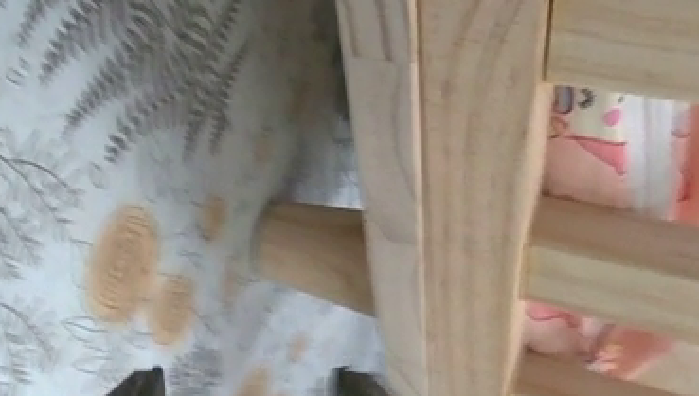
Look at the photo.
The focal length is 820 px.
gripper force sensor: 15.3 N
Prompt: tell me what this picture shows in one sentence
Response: a close-up of a light wooden frame with slats, next to a pale surface printed with ferns and tan ovals.

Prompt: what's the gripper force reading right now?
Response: 15.3 N

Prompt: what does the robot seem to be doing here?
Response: possibly approaching a wooden frame

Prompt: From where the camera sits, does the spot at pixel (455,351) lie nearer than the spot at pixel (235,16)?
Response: yep

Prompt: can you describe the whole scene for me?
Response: a pale wooden post runs from top to bottom, with slats coming off its right side and a rounded wooden piece sticking out to the left. on the left is a whitish surface with grey fern prints and tan oval shapes, and pink and white patterned material shows between the slats. two dark tips, probably the gripper's, poke in at the bottom edge.

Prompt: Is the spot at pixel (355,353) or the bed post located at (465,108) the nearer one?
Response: The bed post located at (465,108) sits closer.

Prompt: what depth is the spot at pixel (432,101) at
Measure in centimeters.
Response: I'd estimate 18.0 centimeters.

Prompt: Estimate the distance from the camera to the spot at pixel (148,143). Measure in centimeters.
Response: I'd say 26.1 centimeters.

